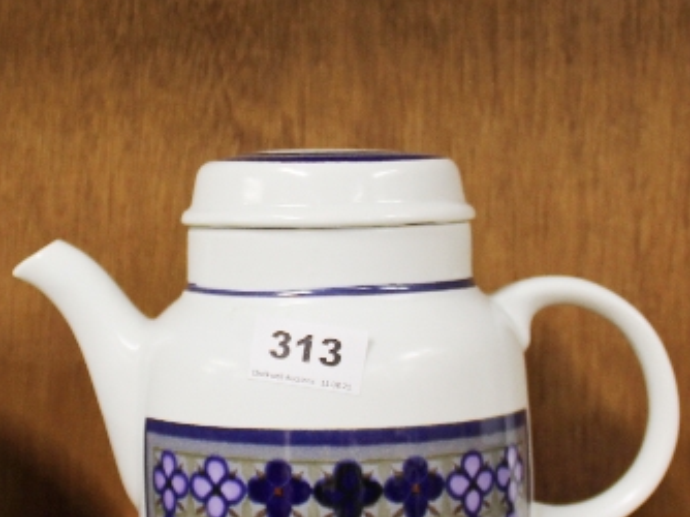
Checking: how far is pixel <356, 300> from the teapot at pixel <337, 400> (inches)?
Answer:
approx. 1.5 in
Estimate, in the real 3D scene, the distance from the teapot lid at pixel <327, 191> to pixel <19, 185>. (in inches)
Answer:
approx. 8.6 in
Is it pixel <52, 503> or the teapot at pixel <337, 400> that's closer to the camera?
Answer:
the teapot at pixel <337, 400>
Which is farther out, the teapot lid or pixel <19, 185>?
Answer:
pixel <19, 185>
What's the depth to pixel <385, 325> (inches)?
Answer:
approx. 36.2 in
